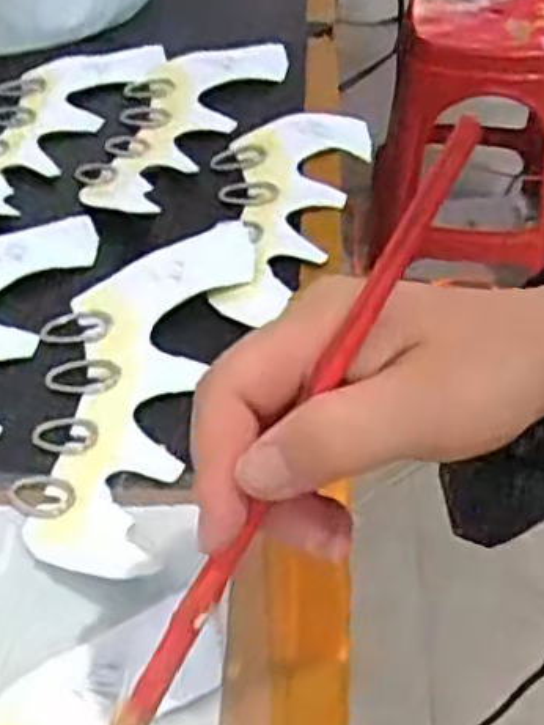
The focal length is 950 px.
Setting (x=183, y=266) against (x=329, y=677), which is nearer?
(x=329, y=677)

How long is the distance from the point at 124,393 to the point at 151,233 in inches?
4.79

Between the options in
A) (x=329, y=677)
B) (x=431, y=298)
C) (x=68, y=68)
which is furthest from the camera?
(x=68, y=68)

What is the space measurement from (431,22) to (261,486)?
143.9cm

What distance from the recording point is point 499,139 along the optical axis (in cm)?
186.0

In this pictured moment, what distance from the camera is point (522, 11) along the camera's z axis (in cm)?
155.7

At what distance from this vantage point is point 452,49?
1.505m

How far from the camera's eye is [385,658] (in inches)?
45.77

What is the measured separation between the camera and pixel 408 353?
0.807 ft

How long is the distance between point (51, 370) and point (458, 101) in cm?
123.9

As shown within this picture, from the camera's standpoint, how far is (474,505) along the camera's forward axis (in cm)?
31.7

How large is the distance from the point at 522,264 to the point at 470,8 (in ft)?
1.425

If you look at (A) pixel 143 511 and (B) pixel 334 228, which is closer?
(A) pixel 143 511

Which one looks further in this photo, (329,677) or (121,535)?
(121,535)

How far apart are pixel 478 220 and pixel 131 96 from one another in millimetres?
1143

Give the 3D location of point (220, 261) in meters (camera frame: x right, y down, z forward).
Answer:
(-0.026, -0.053, 0.498)

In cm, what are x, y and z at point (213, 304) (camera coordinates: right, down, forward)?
(-3.0, -3.0, 48.6)

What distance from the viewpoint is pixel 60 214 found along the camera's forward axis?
1.777 feet

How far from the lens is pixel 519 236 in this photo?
1.616 meters

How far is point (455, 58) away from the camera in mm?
1504

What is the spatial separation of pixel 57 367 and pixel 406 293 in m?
0.247

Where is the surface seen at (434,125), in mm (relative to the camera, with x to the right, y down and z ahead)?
(276, -402, 1599)

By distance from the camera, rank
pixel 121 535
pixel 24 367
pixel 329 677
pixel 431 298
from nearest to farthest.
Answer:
pixel 431 298, pixel 329 677, pixel 121 535, pixel 24 367
